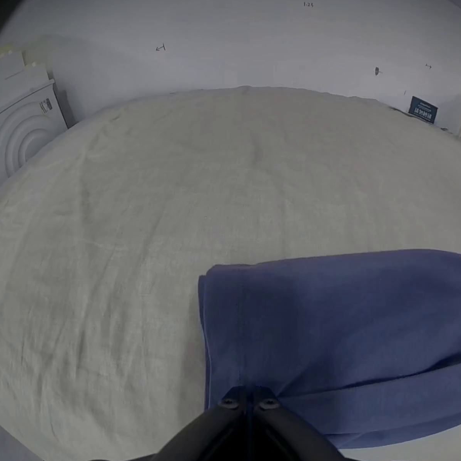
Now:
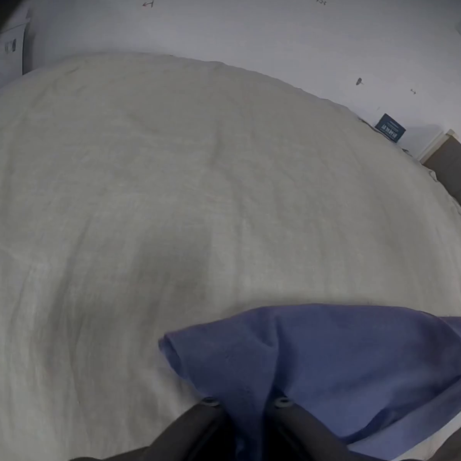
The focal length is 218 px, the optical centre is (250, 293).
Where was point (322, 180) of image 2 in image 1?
[355, 163]
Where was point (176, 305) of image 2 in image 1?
[232, 263]
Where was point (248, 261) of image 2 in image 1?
[291, 228]
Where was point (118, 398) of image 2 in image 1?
[179, 334]
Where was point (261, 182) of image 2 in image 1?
[297, 172]
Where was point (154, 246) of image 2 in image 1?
[212, 225]
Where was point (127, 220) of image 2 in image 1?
[190, 211]
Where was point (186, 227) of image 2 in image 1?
[237, 210]
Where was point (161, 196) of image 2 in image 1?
[215, 192]
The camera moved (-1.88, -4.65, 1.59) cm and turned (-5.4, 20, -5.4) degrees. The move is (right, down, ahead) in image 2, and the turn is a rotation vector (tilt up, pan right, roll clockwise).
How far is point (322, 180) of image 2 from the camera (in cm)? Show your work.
In image 1: (355, 163)
Lens distortion: too large to triangulate
Estimated depth ≈ 24.0 cm
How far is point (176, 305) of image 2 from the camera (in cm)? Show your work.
In image 1: (232, 263)
Lens distortion: small
With the camera's turn undone = (232, 263) rotated by (5.4, -20, 5.4) degrees = (153, 232)
Parallax in y = 232 - 305 = -73 px
Pixels from centre = 232 - 293 = -61 px
Depth = (focal length × move down - pixels from centre × move ahead) / parallax = (218 × (-4.65) - (-61) × 1.59) / (-73) = (-1013.7 - (-96.99)) / (-73) = -916.71 / (-73) = 12.6 cm
